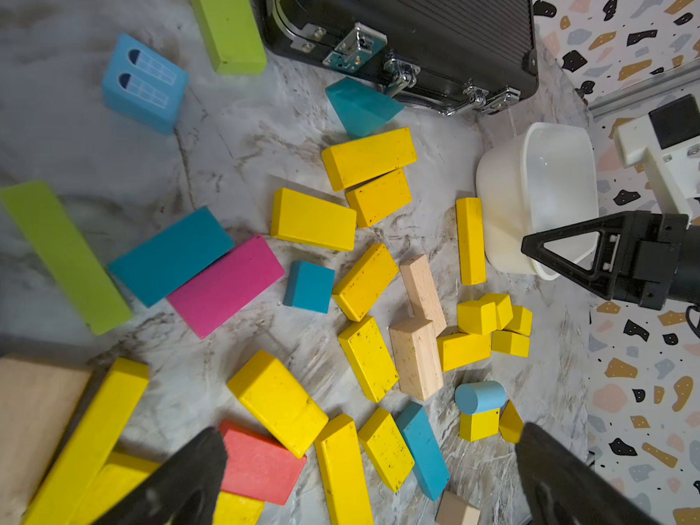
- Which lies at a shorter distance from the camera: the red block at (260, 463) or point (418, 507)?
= red block at (260, 463)
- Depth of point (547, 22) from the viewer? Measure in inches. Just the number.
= 19.3
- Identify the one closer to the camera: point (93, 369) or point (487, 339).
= point (93, 369)
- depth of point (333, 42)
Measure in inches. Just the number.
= 7.7
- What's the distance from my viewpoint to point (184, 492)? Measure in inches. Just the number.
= 3.0
